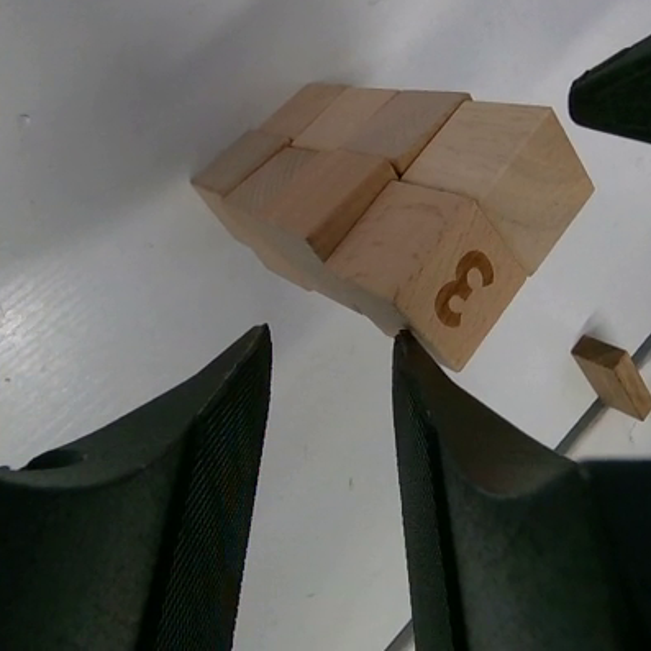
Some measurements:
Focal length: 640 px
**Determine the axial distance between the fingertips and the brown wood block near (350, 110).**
about 3.3 inches

